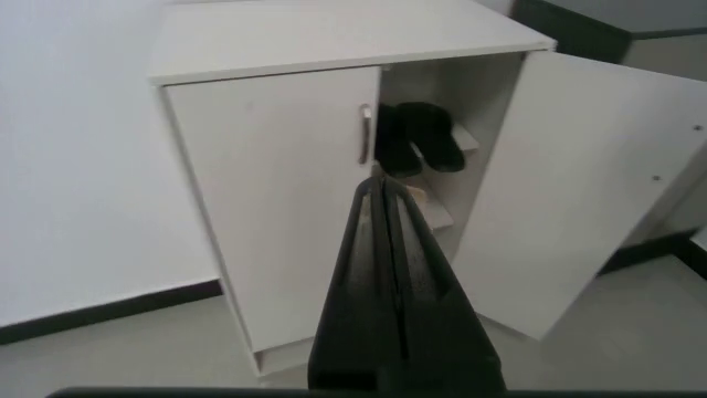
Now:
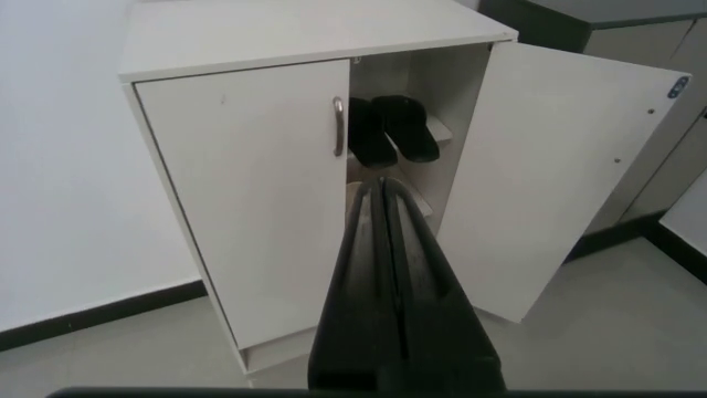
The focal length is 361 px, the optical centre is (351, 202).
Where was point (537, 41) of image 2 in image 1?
[574, 51]
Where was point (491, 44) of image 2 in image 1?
[524, 53]
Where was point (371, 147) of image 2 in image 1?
[395, 155]
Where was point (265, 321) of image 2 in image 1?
[281, 325]
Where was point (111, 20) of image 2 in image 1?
[142, 21]
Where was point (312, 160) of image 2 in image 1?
[336, 167]
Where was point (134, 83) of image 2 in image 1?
[164, 86]
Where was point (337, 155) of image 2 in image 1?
[361, 163]
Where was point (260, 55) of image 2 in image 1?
[289, 60]
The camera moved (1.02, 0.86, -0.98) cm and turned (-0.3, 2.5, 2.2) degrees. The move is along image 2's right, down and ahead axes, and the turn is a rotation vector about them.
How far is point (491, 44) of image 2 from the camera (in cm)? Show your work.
Same point in image 1: (524, 53)
Lens distortion: small
With the camera's turn undone = (524, 53) rotated by (0.3, -2.5, -2.2) degrees = (500, 48)
Parallax in x = 500 - 491 = 9 px, too small to triangulate
Estimated depth ~ 52.1 cm
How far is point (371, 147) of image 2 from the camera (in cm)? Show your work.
Same point in image 1: (395, 155)
Lens distortion: small
With the camera's turn undone = (395, 155) rotated by (0.3, -2.5, -2.2) degrees = (377, 152)
Parallax in x = 377 - 371 = 6 px, too small to triangulate
Estimated depth ~ 62.6 cm
